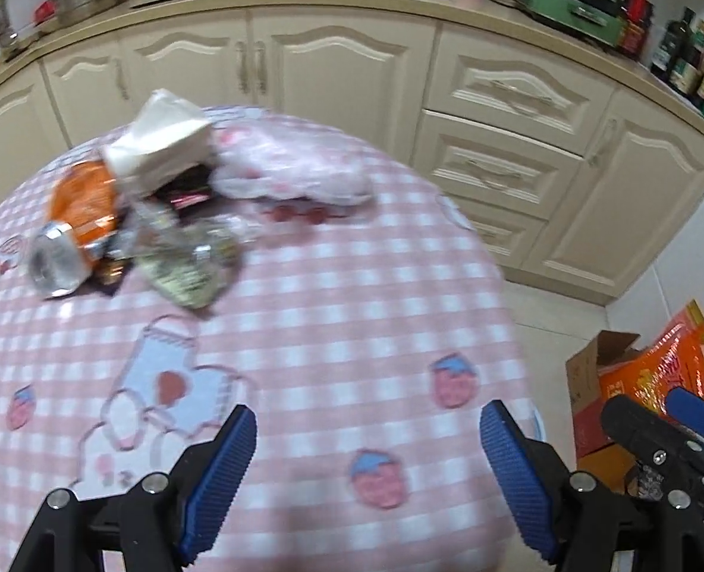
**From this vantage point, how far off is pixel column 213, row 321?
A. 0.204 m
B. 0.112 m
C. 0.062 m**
A

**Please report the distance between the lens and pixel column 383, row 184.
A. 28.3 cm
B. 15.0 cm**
A

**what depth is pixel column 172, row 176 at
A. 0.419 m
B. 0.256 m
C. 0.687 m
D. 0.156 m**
B

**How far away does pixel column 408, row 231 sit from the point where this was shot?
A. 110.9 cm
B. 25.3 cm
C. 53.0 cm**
B

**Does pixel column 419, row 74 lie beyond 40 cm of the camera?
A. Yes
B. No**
A

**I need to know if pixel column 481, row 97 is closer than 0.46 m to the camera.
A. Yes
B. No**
B

